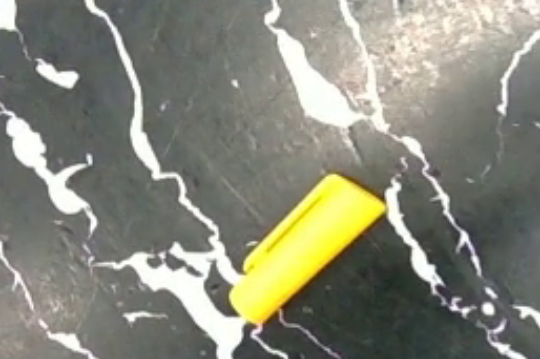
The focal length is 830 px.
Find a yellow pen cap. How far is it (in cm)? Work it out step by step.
Pixel: (335, 215)
Edge pixels: (237, 311), (361, 188)
Span in pixels = √((361 - 237)² + (311 - 188)²) = 175 px
Actual span ≈ 4.1 cm
Distance from the camera = focal length · actual span / span in pixels = 830 · 4.1 / 175 = 19.4 cm
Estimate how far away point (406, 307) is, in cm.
19.5
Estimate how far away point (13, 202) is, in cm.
21.3
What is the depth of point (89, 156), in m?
0.205
